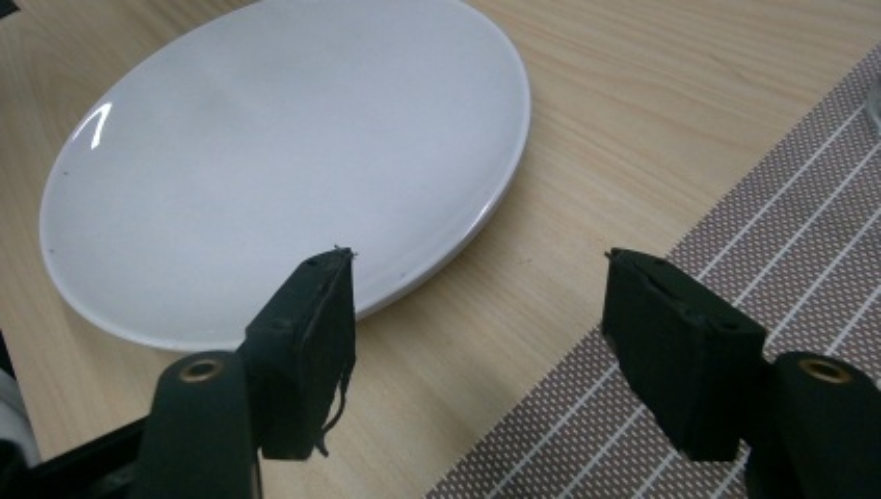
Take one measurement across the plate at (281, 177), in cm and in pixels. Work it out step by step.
Actual size ~ 19.4 cm
Opposite edges: (40, 224), (531, 105)
Size in the image = sqrt((531 - 40)**2 + (224 - 105)**2) = 505 px
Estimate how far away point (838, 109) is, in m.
0.176
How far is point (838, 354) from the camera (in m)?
0.129
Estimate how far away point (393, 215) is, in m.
0.173
